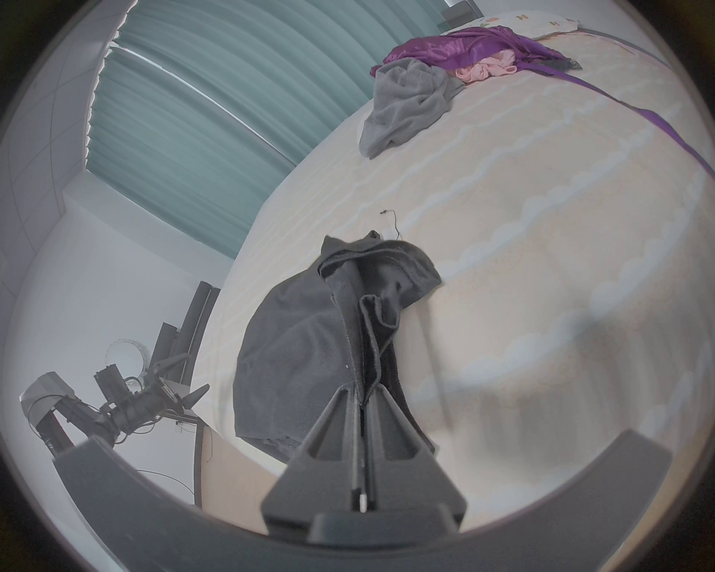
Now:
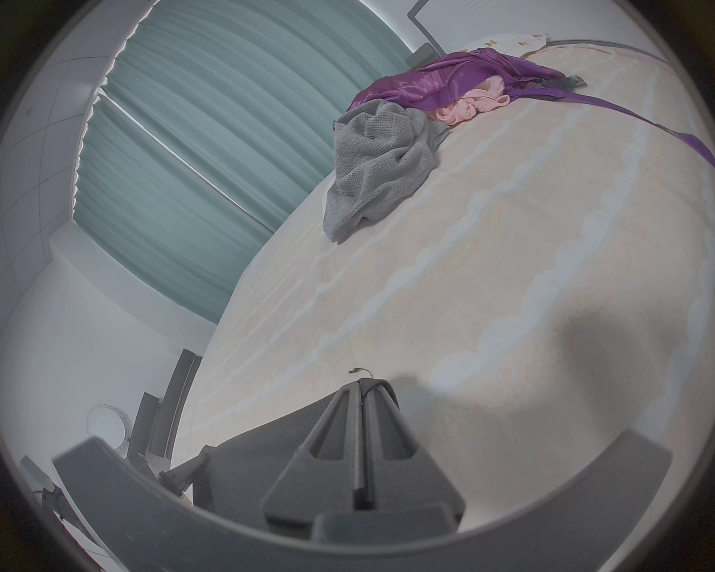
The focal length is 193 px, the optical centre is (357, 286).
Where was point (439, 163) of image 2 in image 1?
[450, 108]
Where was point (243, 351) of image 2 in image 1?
[282, 245]
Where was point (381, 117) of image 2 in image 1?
[411, 72]
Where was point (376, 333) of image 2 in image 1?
[397, 194]
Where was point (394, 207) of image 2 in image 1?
[414, 134]
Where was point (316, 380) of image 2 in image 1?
[356, 227]
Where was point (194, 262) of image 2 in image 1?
[214, 197]
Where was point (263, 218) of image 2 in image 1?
[287, 152]
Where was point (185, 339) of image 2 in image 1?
[202, 272]
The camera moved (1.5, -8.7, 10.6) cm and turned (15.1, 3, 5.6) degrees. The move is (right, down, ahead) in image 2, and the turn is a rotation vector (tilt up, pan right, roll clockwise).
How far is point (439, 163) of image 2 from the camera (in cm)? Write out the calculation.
Match in image 1: (450, 108)
Lens distortion: too large to triangulate
Depth ≈ 20.2 cm
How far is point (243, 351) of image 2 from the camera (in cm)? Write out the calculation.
Match in image 1: (282, 245)
Lens distortion: too large to triangulate
Depth ≈ 32.6 cm
